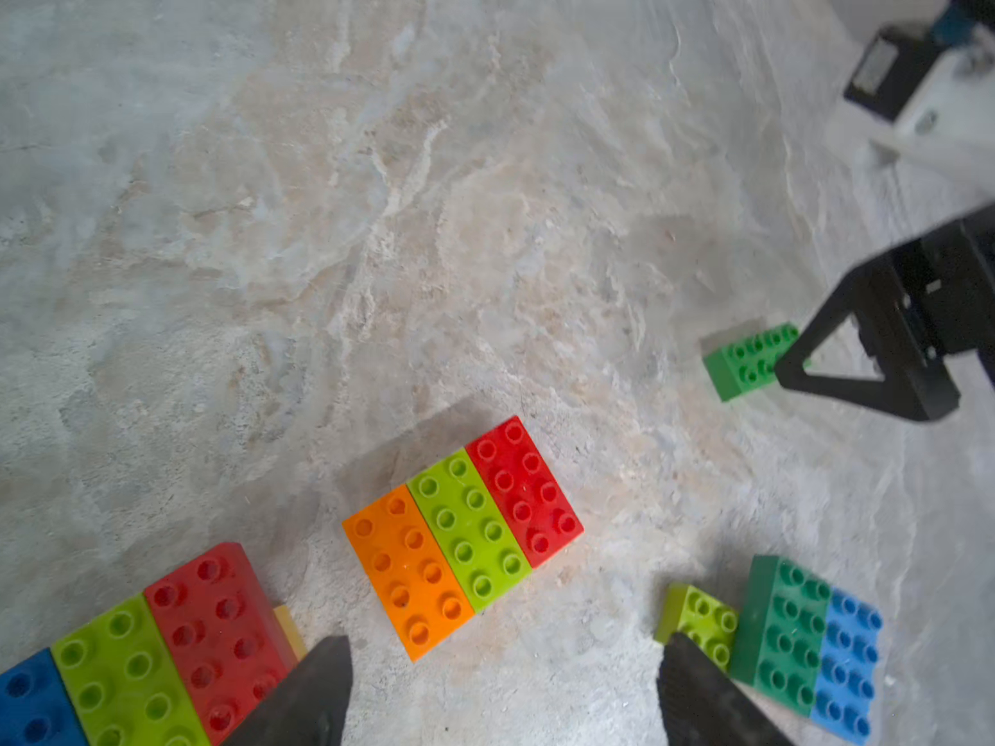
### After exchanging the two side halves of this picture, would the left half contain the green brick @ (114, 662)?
No.

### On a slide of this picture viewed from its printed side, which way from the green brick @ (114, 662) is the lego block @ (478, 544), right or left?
Right.

